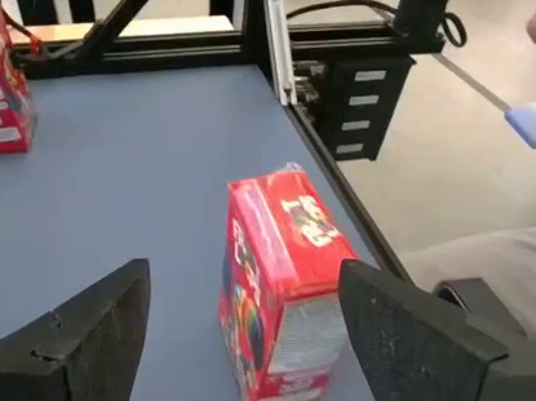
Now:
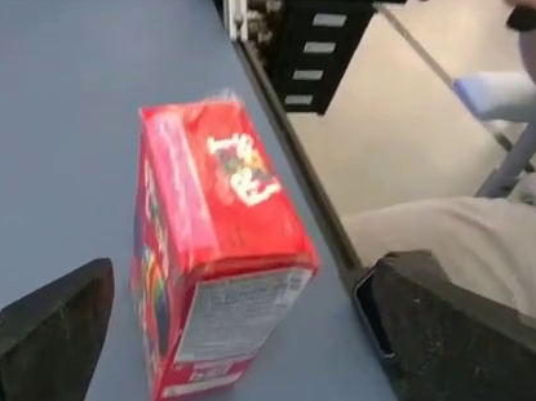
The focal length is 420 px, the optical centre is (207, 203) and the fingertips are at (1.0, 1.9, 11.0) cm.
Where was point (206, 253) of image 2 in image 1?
[289, 282]
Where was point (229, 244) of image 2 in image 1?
[306, 275]
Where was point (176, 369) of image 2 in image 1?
[269, 381]
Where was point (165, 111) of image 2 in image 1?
[247, 183]
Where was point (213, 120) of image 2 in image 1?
[283, 187]
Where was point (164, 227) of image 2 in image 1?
[255, 267]
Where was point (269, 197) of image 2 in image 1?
[331, 240]
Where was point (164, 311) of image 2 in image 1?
[258, 334]
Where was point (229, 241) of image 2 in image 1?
[305, 273]
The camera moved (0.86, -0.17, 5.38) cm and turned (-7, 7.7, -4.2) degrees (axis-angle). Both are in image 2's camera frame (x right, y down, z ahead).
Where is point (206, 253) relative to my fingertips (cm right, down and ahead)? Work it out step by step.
In image 1: (289, 282)
Lens distortion: small
With the camera's turn undone = (289, 282) rotated by (7, -7.7, 4.2) degrees = (227, 232)
Disparity in x = 227 - 206 = 21 px
Pixels from centre = 227 - 207 = 20 px
Depth = (focal length · move right - pixels from centre · move ahead) / disparity = (420 · 0.86 - 20 · 5.38) / 21 = (361.2 - 107.6) / 21 = 253.6 / 21 = 12.1 cm
Right of the camera = (x - centre x) · depth / focal length = (206 - 207) · 12.1 / 420 = 0.0 cm
Down from the camera = (y - centre y) · depth / focal length = (253 - 203) · 12.1 / 420 = 1.4 cm
From the fingertips = (right, down, depth) - fingertips = (0.0, 1.4, 12.1) - (1.0, 1.9, 11.0) = (-1.0, -0.5, 1.1) cm
Between the fingers? maybe
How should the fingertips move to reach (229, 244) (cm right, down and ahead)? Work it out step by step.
In image 1: (306, 275)
Lens distortion: small
With the camera's turn undone = (306, 275) rotated by (7, -7.7, 4.2) degrees = (243, 227)
Disparity in y = 227 - 244 = -17 px
Pixels from centre = 227 - 203 = 24 px
Depth = (focal length · move down - pixels from centre · move ahead) / disparity = (420 · (-0.17) - 24 · 5.38) / (-17) = (-71.4 - 129.12) / (-17) = -200.52 / (-17) = 11.8 cm
Right of the camera = (x - centre x) · depth / focal length = (229 - 207) · 11.8 / 420 = 0.6 cm
Down from the camera = (y - centre y) · depth / focal length = (244 - 203) · 11.8 / 420 = 1.2 cm
From the fingertips = (right, down, depth) - fingertips = (0.6, 1.2, 11.8) - (1.0, 1.9, 11.0) = (-0.4, -0.7, 0.8) cm
Between the fingers? maybe
